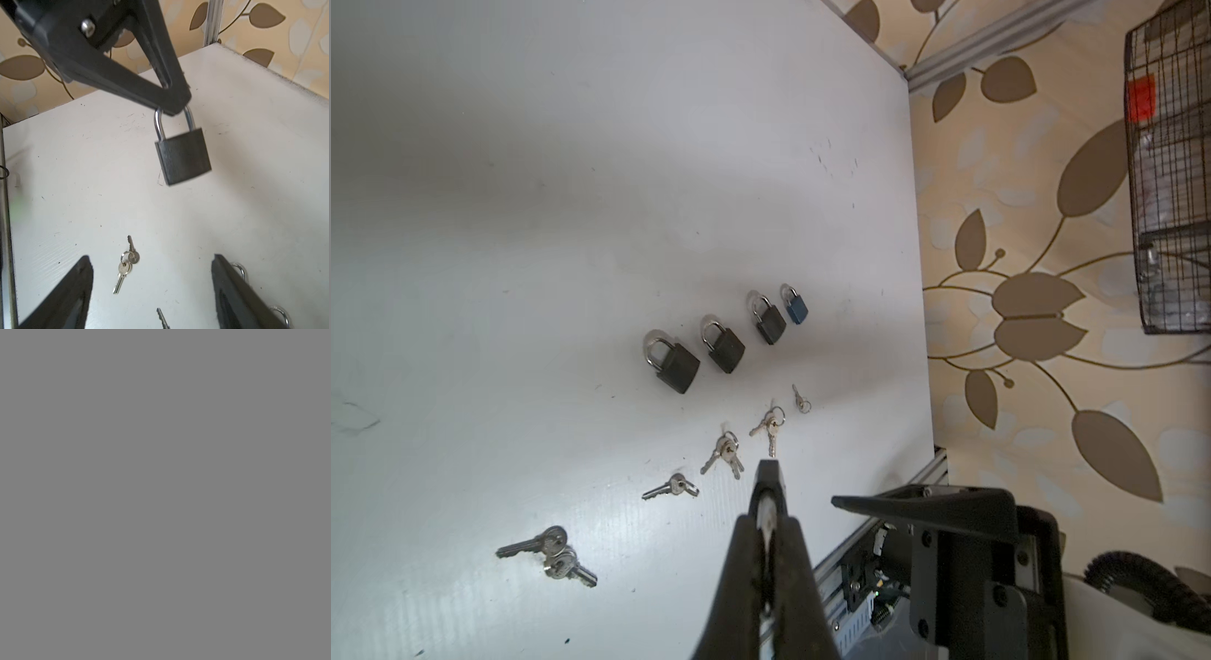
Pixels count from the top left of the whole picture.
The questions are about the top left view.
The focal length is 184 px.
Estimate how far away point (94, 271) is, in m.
0.267
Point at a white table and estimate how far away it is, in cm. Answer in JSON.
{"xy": [282, 170], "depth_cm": 33.9}
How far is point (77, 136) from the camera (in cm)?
42.9
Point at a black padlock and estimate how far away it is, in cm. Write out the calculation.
Position in the image: (182, 158)
Opposite edges: (156, 148), (203, 137)
Size in pixels = sqrt((203 - 156)**2 + (148 - 137)**2) = 48 px
Actual size ~ 3.1 cm
Depth = focal length * actual size / size in pixels = 184 * 3.1 / 48 = 11.9 cm
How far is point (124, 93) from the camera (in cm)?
10.5
